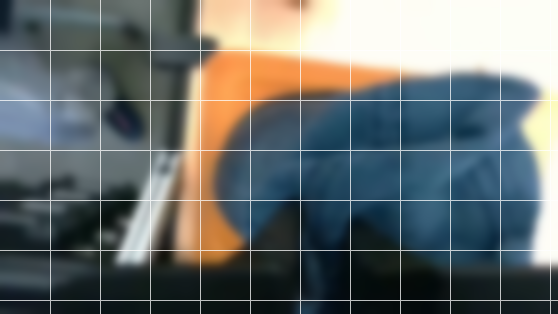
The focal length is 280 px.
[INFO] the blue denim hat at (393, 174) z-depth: 3.3 inches
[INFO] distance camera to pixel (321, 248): 3.0 inches
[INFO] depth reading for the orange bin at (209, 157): 10.5 inches
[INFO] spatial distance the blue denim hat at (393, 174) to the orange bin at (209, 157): 8.3 inches
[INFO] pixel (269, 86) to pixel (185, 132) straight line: 3.5 inches
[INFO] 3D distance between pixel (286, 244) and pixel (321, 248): 0.5 inches
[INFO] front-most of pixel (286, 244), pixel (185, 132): Pixel (286, 244)
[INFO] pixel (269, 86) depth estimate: 10.3 inches
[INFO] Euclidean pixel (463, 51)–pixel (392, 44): 2.7 inches
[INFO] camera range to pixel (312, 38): 10.0 inches
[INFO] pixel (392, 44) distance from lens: 10.1 inches
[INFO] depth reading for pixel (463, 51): 10.2 inches
